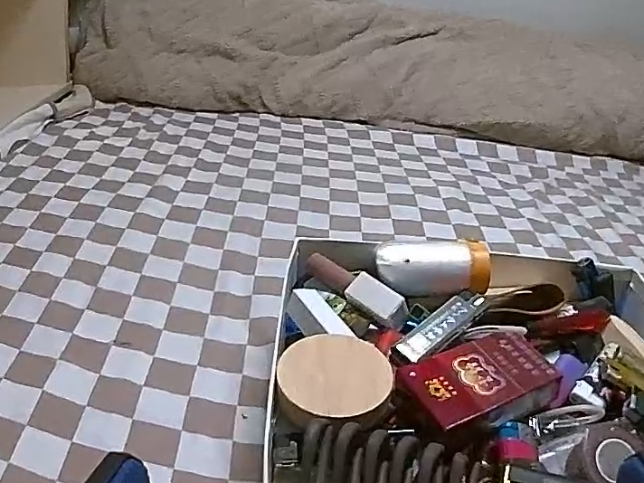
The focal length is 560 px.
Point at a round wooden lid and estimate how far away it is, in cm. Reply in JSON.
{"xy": [336, 381], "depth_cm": 30.4}
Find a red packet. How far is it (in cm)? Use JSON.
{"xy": [480, 381], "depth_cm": 31.5}
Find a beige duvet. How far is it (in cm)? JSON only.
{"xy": [458, 85], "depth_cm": 99.9}
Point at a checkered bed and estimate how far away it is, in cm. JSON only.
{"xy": [42, 311], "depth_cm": 44.3}
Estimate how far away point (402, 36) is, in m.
1.013
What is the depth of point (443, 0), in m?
1.151
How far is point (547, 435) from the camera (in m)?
0.306
